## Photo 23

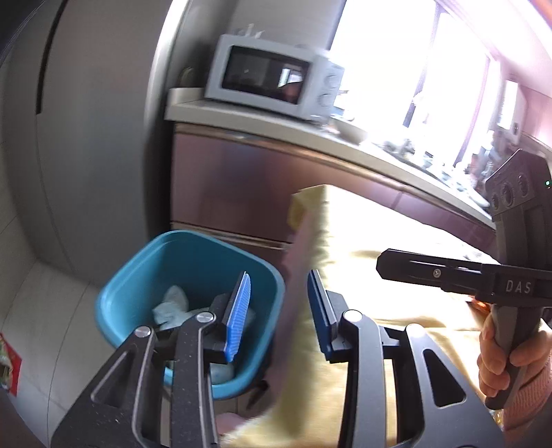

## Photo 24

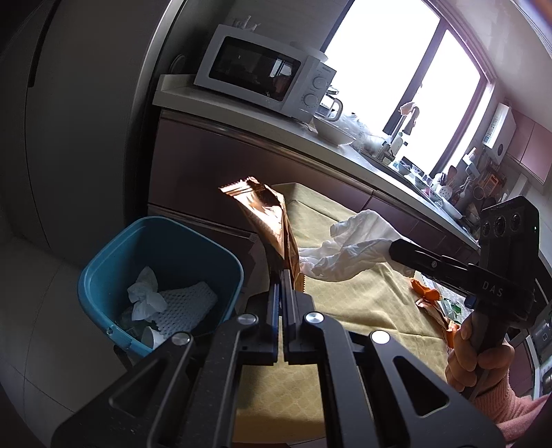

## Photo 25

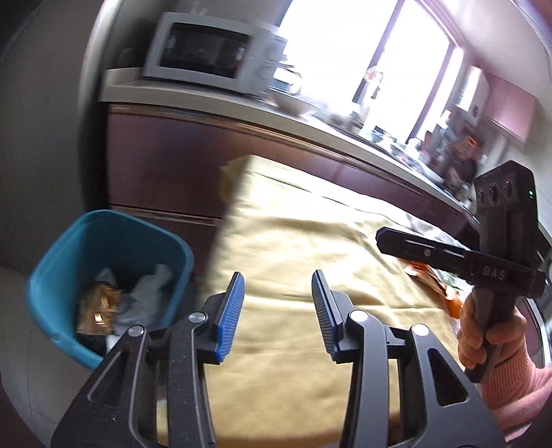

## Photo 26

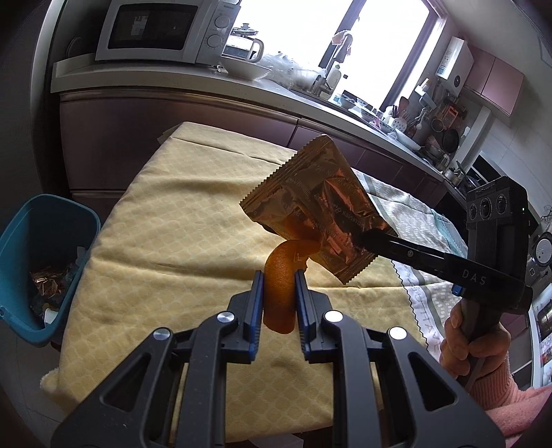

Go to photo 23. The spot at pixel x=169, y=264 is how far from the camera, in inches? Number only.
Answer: 11.6
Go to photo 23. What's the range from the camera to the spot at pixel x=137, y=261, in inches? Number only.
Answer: 8.9
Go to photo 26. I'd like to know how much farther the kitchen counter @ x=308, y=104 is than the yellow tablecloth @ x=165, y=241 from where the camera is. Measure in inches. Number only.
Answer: 15.6
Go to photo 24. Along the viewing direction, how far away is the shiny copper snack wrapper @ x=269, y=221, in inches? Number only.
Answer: 5.0
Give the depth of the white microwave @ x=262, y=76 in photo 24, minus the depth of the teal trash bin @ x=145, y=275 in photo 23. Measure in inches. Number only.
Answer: 13.6
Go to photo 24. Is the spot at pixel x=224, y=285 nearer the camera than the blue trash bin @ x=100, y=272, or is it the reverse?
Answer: blue trash bin @ x=100, y=272
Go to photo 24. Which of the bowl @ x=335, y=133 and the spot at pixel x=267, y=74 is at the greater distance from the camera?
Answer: bowl @ x=335, y=133
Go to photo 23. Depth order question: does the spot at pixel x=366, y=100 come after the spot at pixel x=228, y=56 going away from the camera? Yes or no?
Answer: yes
